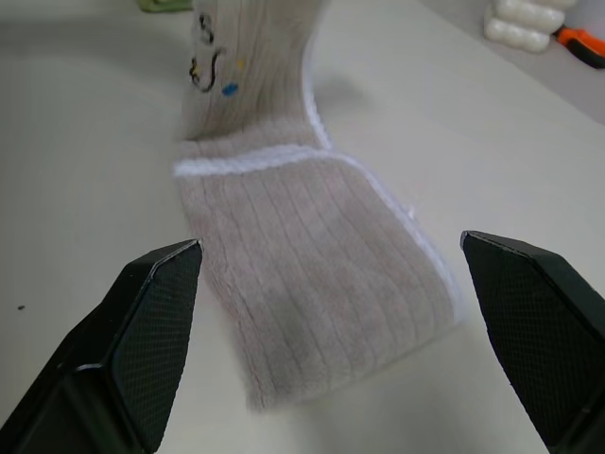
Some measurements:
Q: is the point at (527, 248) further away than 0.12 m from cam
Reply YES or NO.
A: NO
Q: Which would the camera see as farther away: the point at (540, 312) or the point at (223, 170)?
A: the point at (223, 170)
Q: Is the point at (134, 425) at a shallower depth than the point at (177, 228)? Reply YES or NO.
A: YES
